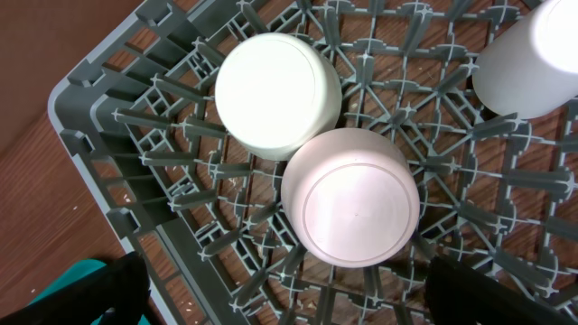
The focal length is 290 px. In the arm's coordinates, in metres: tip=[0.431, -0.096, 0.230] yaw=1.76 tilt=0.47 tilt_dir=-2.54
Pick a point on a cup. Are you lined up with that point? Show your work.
Cup: pixel (349, 198)
Spot straight below the gripper: (321, 208)
Gap right in the image ≈ 0.021 m
Gap up in the image ≈ 0.008 m
Image right, in the arm's axes = (cos(yaw), sin(yaw)) = (cos(1.76), sin(1.76)) = (-0.188, 0.982)
Image up, in the arm's axes = (-sin(yaw), cos(yaw)) = (-0.982, -0.188)
Move = gap right × image right + gap up × image up = 0.021 × (-0.188, 0.982) + 0.008 × (-0.982, -0.188) = (-0.012, 0.019) m
Target = tip + move = (0.431, -0.096) + (-0.012, 0.019) = (0.419, -0.077) m
Length of the move = √((-0.012)² + 0.019²) = 0.022 m
Lined up (within 0.02 m)? 0.022 ≥ 0.02, so no
